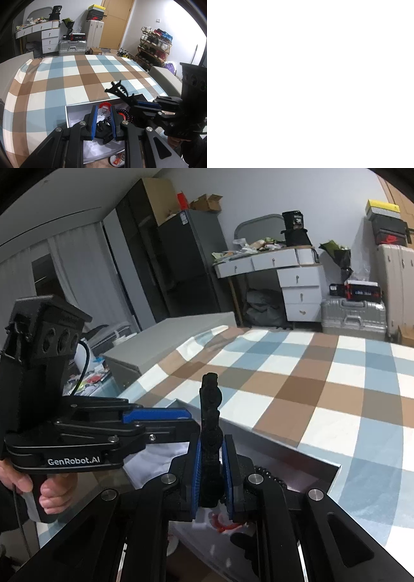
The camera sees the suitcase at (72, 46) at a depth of 43.4 in.
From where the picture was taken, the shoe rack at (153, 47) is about 47.7 in away.
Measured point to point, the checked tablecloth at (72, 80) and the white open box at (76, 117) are 5.9 in apart.
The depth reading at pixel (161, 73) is 16.5 in.
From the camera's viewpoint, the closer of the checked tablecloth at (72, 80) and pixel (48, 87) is pixel (48, 87).
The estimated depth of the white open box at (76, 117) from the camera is 6.1 in.
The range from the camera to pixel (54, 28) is 35.0 in.
